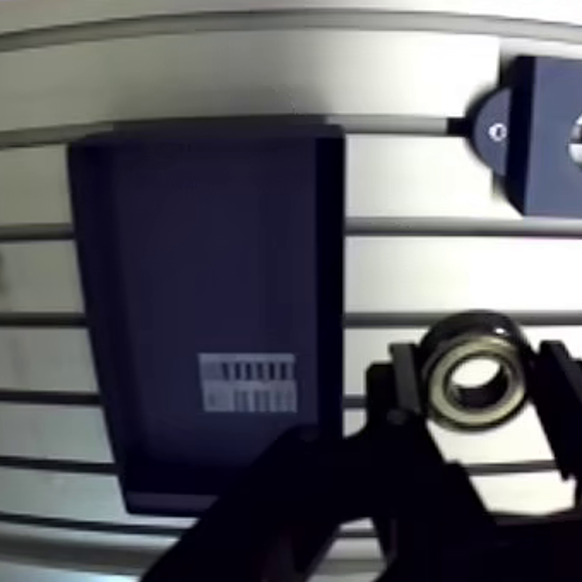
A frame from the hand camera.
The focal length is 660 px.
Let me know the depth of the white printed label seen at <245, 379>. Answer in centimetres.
34.2 centimetres
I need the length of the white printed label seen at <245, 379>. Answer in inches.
2.0 inches
